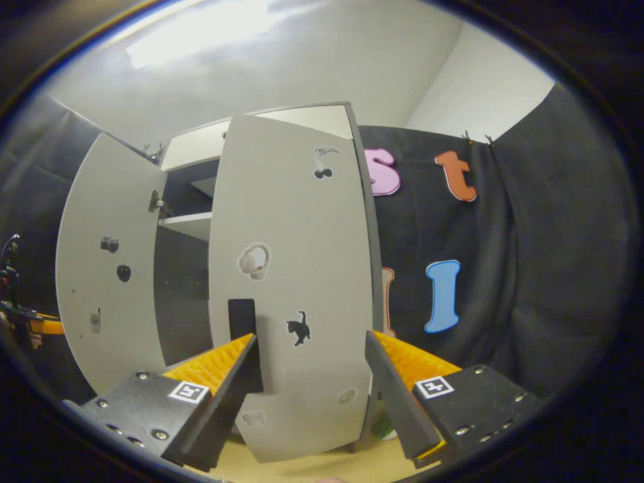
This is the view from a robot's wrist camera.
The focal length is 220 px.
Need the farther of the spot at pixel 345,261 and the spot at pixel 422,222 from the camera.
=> the spot at pixel 422,222
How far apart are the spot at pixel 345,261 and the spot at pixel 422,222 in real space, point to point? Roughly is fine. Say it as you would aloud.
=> five hundred thirty-one millimetres
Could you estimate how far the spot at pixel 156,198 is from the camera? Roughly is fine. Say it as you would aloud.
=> three hundred ninety-seven millimetres
